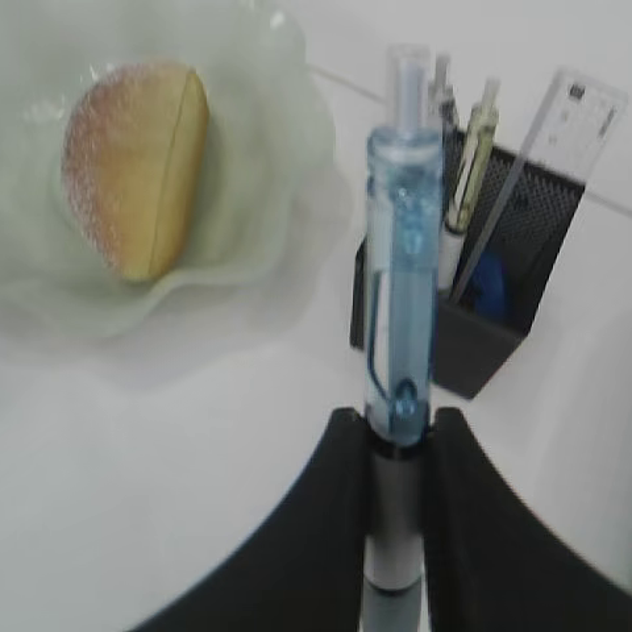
Measured end to end, the bread is approximately 10.5 cm.
